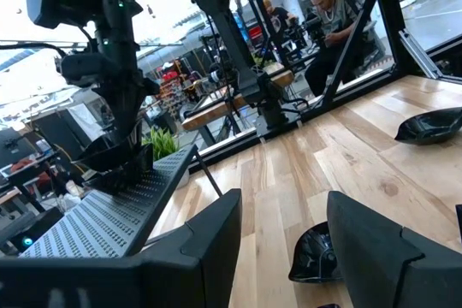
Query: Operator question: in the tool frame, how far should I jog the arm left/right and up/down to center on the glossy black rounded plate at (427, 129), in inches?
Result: 9.3 in to the right, 1.9 in down
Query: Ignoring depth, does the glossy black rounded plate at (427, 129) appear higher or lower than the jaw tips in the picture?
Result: higher
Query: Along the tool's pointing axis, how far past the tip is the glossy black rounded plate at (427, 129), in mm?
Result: 311 mm
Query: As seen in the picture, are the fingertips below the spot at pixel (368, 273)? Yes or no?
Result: no
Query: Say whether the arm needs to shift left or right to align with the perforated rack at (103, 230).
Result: left
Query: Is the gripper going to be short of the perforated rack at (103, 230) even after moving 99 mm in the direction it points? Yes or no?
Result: yes
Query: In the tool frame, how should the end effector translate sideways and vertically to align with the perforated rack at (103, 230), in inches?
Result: 7.9 in to the left, 5.4 in down
